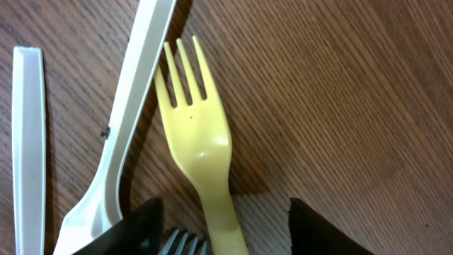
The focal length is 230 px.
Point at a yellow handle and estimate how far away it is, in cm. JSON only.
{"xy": [225, 233], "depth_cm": 10.0}
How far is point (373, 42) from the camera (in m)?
0.112
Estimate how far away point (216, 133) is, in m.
0.095
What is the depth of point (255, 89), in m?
0.103
